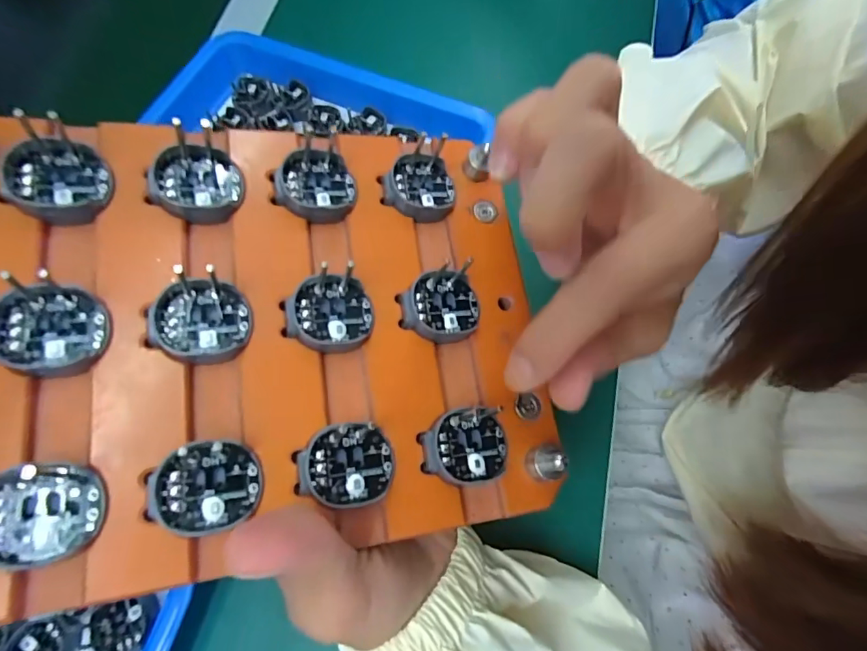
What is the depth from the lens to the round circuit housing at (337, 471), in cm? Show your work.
Edge pixels: (292, 456), (394, 457)
Physical span across the view: about 3.3 cm
Span in the image = sqrt((394 - 292)^2 + (457 - 456)^2) = 102 px
Focal length: about 490 px
Distance = focal length * physical span / span in the image = 490 * 3.3 / 102 = 15.9 cm
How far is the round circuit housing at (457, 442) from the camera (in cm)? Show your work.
Edge pixels: (418, 442), (507, 442)
Physical span across the view: about 3.1 cm
Span in the image = 507 - 418 = 89 px
Distance = focal length * physical span / span in the image = 490 * 3.1 / 89 = 17.1 cm
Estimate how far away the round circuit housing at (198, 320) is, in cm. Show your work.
Edge pixels: (147, 321), (252, 321)
Physical span across the view: about 3.4 cm
Span in the image = 252 - 147 = 105 px
Distance = focal length * physical span / span in the image = 490 * 3.4 / 105 = 15.9 cm
